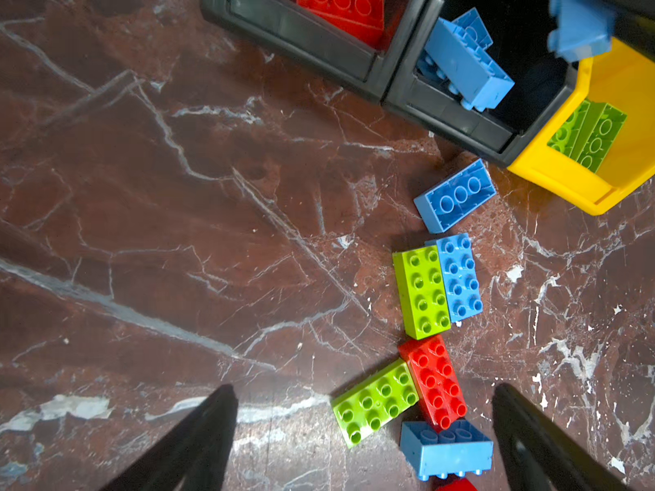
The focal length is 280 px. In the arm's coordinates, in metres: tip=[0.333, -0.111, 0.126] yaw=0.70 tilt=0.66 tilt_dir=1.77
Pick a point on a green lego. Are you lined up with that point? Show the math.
Green lego: at (376, 401)
Spot straight below the gripper: (310, 332)
Error right in the picture ~ 0.047 m
Error up in the picture ~ -0.049 m
Picture right, in the arm's axes = (cos(yaw), sin(yaw)) = (cos(0.70), sin(0.70)) = (0.765, 0.644)
Picture up, in the arm's axes = (-sin(yaw), cos(yaw)) = (-0.644, 0.765)
Move = error right * picture right + error up * picture up = 0.047 * (0.765, 0.644) + (-0.049) * (-0.644, 0.765) = (0.068, -0.007) m
Target = tip + move = (0.333, -0.111) + (0.068, -0.007) = (0.401, -0.118) m
Distance to move = sqrt(0.068**2 + (-0.007)**2) = 0.068 m
Lined up (within 0.02 m)? 0.068 >= 0.02, so no
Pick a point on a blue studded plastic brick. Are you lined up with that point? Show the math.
Blue studded plastic brick: at (449, 201)
Spot straight below the gripper: (310, 332)
Error right in the picture ~ 0.107 m
Error up in the picture ~ 0.094 m
Picture right, in the arm's axes = (cos(yaw), sin(yaw)) = (cos(0.70), sin(0.70)) = (0.765, 0.644)
Picture up, in the arm's axes = (-sin(yaw), cos(yaw)) = (-0.644, 0.765)
Move = error right * picture right + error up * picture up = 0.107 * (0.765, 0.644) + 0.094 * (-0.644, 0.765) = (0.021, 0.141) m
Target = tip + move = (0.333, -0.111) + (0.021, 0.141) = (0.354, 0.030) m
Distance to move = sqrt(0.021**2 + 0.141**2) = 0.143 m
Lined up (within 0.02 m)? 0.143 >= 0.02, so no
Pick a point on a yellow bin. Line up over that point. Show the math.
Yellow bin: at (618, 77)
Spot straight below the gripper: (310, 332)
Error right in the picture ~ 0.285 m
Error up in the picture ~ 0.216 m
Picture right, in the arm's axes = (cos(yaw), sin(yaw)) = (cos(0.70), sin(0.70)) = (0.765, 0.644)
Picture up, in the arm's axes = (-sin(yaw), cos(yaw)) = (-0.644, 0.765)
Move = error right * picture right + error up * picture up = 0.285 * (0.765, 0.644) + 0.216 * (-0.644, 0.765) = (0.079, 0.349) m
Target = tip + move = (0.333, -0.111) + (0.079, 0.349) = (0.412, 0.238) m
Distance to move = sqrt(0.079**2 + 0.349**2) = 0.358 m
Lined up already (within 0.02 m)? 0.358 >= 0.02, so no
